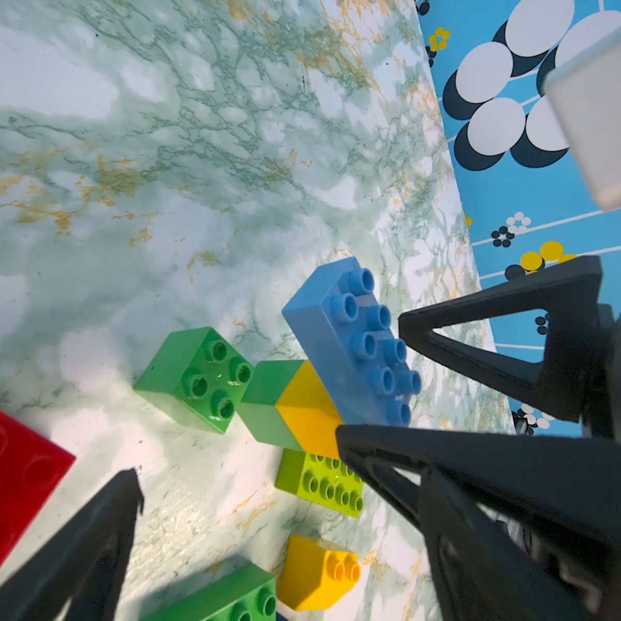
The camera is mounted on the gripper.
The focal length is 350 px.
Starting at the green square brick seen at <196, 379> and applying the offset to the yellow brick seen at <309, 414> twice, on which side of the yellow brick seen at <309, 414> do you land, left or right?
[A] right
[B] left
A
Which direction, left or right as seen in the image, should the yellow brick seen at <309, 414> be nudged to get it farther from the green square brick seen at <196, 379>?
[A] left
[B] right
B
